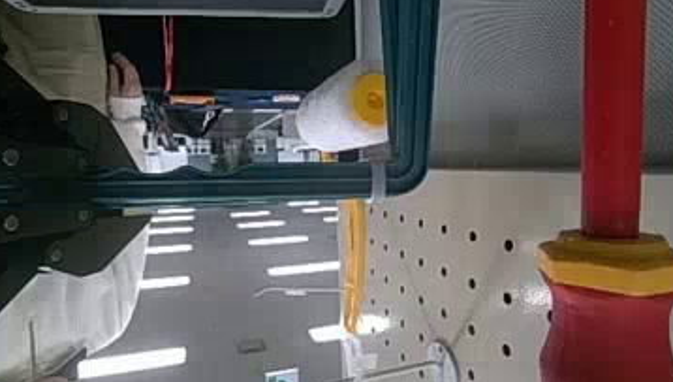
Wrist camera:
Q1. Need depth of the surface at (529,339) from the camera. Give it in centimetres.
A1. Close to 20.7 centimetres.

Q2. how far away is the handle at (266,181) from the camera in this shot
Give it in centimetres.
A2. Somewhere near 11.5 centimetres.

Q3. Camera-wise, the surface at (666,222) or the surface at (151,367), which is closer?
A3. The surface at (666,222).

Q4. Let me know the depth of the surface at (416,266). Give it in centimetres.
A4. The depth is 30.9 centimetres.

